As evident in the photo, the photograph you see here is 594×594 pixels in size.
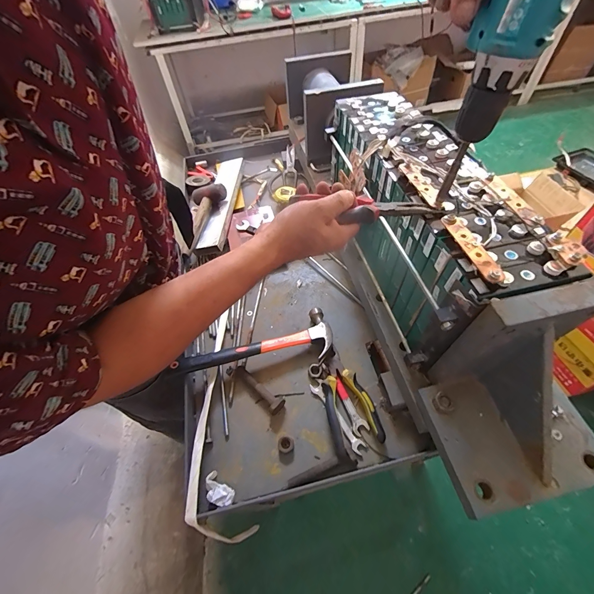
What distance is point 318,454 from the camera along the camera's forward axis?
0.496 metres

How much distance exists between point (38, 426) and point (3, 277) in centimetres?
14.3

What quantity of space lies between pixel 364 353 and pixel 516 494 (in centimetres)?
29.8

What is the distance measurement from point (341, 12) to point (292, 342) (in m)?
2.310

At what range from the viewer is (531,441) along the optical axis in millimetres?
367

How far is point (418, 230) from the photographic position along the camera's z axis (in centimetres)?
40.6

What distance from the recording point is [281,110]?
7.298 ft

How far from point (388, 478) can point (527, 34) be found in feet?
3.886

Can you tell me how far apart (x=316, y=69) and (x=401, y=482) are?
4.450 ft

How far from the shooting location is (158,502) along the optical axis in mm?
917

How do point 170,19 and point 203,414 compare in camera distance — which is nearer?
point 203,414

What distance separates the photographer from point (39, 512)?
2.193 ft

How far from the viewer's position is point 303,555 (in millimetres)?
899

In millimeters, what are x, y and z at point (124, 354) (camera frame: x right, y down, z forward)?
(-170, 56, 287)

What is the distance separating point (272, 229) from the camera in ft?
1.043

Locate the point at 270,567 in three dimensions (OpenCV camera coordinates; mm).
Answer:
(-80, 807, 871)

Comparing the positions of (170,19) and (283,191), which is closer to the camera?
(283,191)

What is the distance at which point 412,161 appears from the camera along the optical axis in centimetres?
43.7

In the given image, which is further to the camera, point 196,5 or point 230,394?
point 196,5

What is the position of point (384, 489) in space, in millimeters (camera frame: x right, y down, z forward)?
(305, 674, 1023)

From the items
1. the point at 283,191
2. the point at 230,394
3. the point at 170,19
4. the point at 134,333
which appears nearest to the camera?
the point at 134,333

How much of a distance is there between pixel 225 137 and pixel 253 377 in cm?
227.9

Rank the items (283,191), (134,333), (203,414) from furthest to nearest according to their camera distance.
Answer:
(283,191) → (203,414) → (134,333)
